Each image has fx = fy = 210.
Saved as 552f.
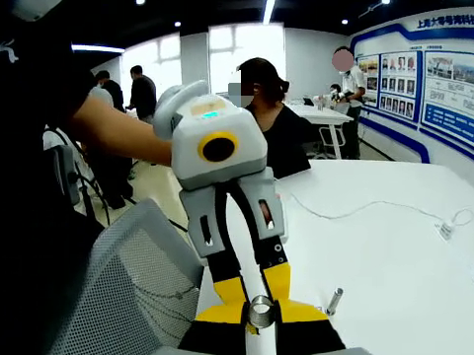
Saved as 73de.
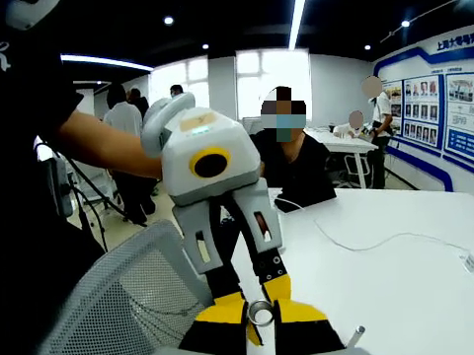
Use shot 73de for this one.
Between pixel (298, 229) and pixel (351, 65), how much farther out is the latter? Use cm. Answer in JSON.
{"answer_cm": 318.7}
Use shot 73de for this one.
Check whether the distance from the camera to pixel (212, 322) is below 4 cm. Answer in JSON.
{"answer": false}
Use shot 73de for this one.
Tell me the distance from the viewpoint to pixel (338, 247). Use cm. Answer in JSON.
{"answer_cm": 41.5}
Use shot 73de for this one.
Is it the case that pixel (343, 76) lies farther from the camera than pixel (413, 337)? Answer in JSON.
{"answer": true}
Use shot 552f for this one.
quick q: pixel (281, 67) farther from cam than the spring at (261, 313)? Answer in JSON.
{"answer": true}
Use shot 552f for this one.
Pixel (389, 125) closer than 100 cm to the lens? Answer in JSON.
{"answer": false}
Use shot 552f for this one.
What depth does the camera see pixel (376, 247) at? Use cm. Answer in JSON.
{"answer_cm": 34.3}
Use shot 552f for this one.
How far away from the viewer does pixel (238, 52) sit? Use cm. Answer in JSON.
{"answer_cm": 399.8}
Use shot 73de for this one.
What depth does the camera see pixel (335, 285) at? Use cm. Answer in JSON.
{"answer_cm": 30.8}
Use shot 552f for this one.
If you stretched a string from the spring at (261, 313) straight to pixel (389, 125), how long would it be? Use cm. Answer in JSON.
{"answer_cm": 370.5}
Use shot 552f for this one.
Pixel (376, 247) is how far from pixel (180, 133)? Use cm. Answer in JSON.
{"answer_cm": 42.1}
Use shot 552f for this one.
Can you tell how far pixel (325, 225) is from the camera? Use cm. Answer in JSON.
{"answer_cm": 43.1}
